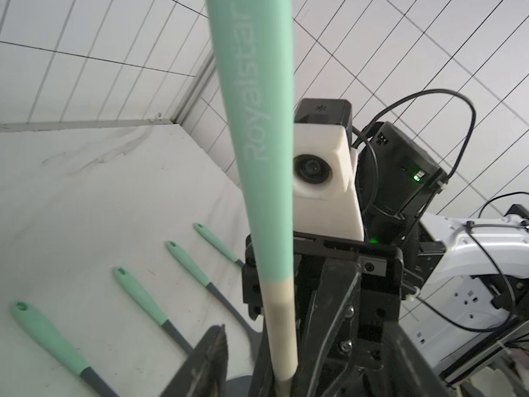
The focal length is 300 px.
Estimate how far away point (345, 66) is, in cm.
73.4
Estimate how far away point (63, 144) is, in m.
0.541
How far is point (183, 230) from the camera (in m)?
0.590
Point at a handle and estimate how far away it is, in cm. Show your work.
Pixel: (28, 316)
Opposite edges: (13, 303), (82, 370)
Size in the image = sqrt((82 - 13)^2 + (370 - 303)^2) = 96 px
Physical size: about 10.7 cm
Distance from the camera = focal length * physical size / size in the image = 300 * 10.7 / 96 = 33.4 cm
